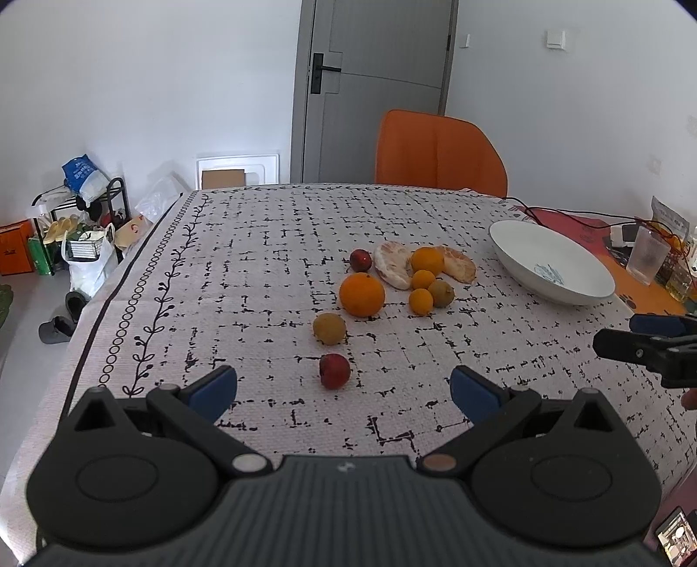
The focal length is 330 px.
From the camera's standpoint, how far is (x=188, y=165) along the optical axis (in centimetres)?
157.2

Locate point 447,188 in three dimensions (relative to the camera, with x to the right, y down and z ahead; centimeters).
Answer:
(31.9, -32.2, 95.1)

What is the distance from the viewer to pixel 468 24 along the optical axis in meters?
1.240

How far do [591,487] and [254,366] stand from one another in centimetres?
23.0

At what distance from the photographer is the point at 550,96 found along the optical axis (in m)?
0.907

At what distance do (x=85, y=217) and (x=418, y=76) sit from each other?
2.083 m

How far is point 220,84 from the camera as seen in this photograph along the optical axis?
135.9 cm

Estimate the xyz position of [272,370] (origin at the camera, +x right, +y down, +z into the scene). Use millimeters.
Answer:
(-56, 60, 237)

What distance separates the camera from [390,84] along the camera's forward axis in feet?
5.074

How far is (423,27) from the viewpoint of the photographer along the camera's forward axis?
4.440 feet

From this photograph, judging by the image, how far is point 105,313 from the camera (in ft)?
0.843

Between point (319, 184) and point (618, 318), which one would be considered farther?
point (319, 184)

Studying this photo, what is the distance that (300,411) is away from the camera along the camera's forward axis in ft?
0.691

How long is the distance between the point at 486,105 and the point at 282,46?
108.8cm

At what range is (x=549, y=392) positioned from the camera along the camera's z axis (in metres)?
0.235

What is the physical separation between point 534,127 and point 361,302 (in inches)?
50.06

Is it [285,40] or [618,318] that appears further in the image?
[285,40]

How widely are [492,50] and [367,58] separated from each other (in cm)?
67.3

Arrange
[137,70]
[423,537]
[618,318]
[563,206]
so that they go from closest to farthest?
[423,537]
[618,318]
[563,206]
[137,70]

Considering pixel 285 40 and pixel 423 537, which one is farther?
pixel 285 40

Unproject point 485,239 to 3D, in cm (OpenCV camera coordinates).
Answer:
(22.3, -8.2, 47.9)

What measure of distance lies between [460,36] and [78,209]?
7.850 feet

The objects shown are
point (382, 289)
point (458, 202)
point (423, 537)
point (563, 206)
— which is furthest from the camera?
point (563, 206)
